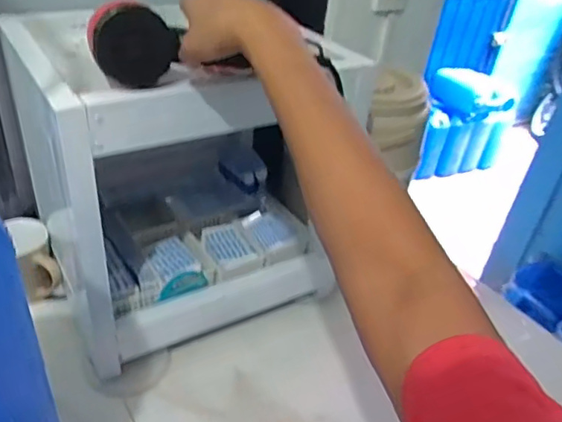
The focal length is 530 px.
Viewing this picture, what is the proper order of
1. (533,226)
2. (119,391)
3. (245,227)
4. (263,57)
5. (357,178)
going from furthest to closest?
(533,226) > (245,227) > (119,391) > (263,57) > (357,178)

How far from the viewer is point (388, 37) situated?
0.910 meters

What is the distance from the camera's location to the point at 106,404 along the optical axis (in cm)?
61.4

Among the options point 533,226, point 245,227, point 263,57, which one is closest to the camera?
point 263,57

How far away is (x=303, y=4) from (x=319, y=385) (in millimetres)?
575

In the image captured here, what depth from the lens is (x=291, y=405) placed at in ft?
2.066

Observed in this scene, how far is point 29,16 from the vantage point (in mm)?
640

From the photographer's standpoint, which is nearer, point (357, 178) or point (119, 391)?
point (357, 178)

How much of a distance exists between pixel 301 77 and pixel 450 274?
166 mm

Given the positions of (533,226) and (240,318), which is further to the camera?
(533,226)

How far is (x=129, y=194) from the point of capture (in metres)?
0.812

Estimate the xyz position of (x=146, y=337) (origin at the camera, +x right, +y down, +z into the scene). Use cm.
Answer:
(-16.7, 15.7, 63.9)

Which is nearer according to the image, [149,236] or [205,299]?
[205,299]

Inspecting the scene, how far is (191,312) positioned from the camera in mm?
661

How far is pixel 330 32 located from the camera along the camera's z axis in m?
0.869

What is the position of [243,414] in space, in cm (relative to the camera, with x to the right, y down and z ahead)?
(-4.5, 24.5, 62.3)

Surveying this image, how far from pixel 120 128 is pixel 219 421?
0.364m

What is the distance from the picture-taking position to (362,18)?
874 millimetres

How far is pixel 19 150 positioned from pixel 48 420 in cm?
41.2

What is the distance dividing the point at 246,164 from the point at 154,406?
0.394 meters

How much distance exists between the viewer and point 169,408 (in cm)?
62.5

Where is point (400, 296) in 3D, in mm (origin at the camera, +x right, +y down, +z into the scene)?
(69, 50, 309)

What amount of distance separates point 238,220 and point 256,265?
81mm
